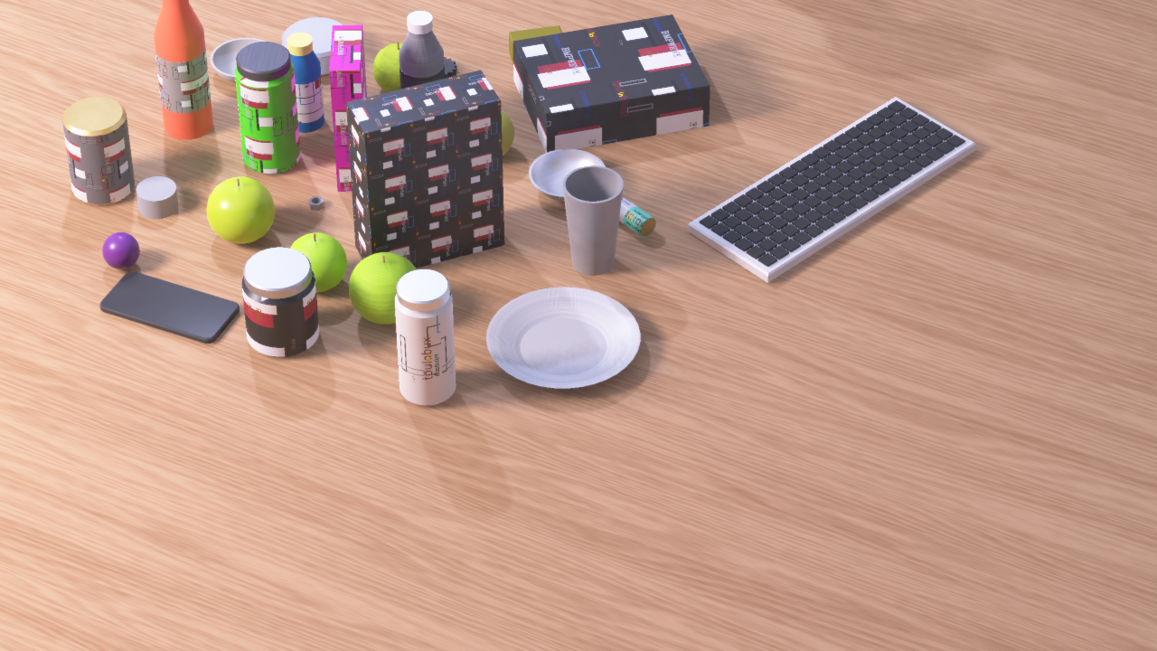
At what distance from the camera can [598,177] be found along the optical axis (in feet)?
11.712

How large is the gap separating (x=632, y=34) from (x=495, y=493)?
0.762 meters

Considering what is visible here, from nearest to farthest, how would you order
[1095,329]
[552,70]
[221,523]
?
[221,523] < [1095,329] < [552,70]

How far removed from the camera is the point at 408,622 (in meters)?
3.182

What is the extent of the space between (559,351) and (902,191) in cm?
48.7

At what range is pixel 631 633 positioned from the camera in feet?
10.399

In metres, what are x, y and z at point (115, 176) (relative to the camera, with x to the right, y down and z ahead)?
(-0.542, -0.174, 3.672)

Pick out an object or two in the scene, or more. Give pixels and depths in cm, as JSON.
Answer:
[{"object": "keyboard", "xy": [831, 189], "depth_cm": 368.7}, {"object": "ball", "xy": [120, 250], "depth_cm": 357.8}]

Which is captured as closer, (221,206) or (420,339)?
(420,339)

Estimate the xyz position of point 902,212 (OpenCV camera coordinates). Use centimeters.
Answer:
(38.0, -13.2, 368.0)

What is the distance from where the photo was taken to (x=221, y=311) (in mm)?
3538

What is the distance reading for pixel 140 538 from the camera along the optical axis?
3.275 m

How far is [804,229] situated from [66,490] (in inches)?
35.70

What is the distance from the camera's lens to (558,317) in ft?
11.591

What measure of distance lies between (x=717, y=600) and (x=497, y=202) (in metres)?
0.619

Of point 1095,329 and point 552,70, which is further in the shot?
point 552,70

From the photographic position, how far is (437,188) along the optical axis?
3.544m

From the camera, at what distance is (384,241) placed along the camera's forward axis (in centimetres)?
356.3
